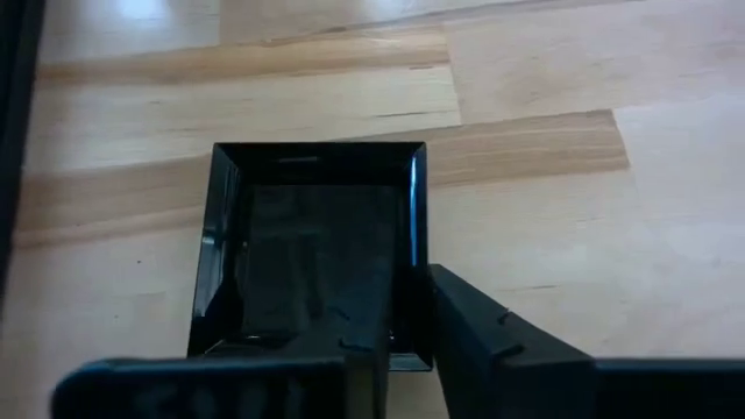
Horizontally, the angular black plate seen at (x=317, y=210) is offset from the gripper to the left.
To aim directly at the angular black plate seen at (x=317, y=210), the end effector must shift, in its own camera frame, up.
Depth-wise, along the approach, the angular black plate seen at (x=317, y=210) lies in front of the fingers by 12 millimeters.
